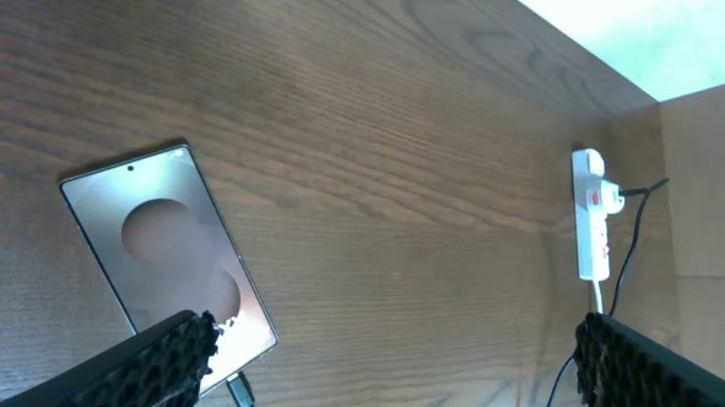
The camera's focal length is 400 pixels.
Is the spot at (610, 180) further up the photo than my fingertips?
yes

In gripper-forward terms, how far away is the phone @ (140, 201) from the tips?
156 millimetres

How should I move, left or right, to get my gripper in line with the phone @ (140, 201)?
left

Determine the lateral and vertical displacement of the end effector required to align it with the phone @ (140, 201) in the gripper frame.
left by 164 millimetres; down by 44 millimetres

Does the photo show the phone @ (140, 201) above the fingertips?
yes

